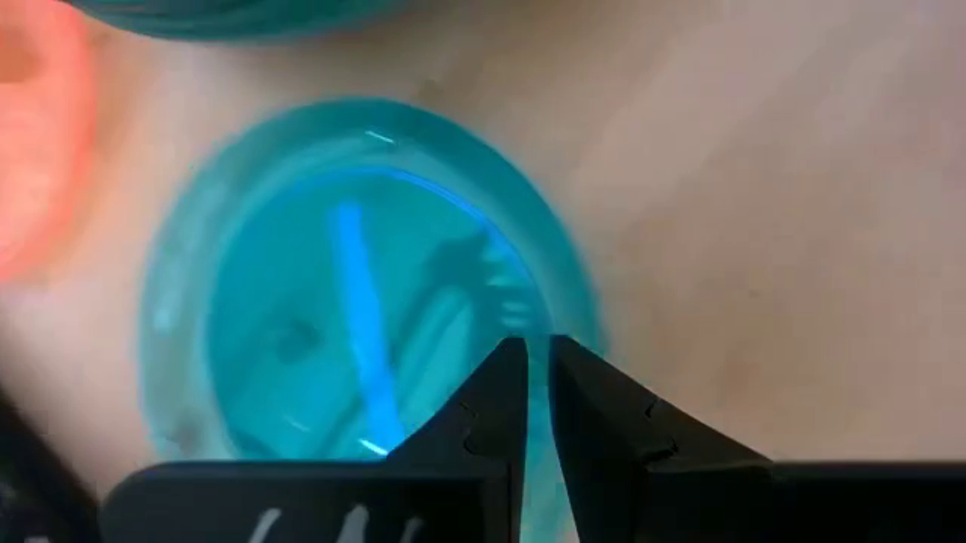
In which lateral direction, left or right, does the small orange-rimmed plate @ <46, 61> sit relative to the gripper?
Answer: Left.
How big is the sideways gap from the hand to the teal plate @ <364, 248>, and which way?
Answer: 4.6 centimetres left.
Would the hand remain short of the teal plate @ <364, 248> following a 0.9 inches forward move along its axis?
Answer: Yes.
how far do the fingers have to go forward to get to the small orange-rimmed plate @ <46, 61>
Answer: Around 9.1 centimetres.
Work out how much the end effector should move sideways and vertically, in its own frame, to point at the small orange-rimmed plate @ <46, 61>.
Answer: 16.7 centimetres left, 6.9 centimetres up.
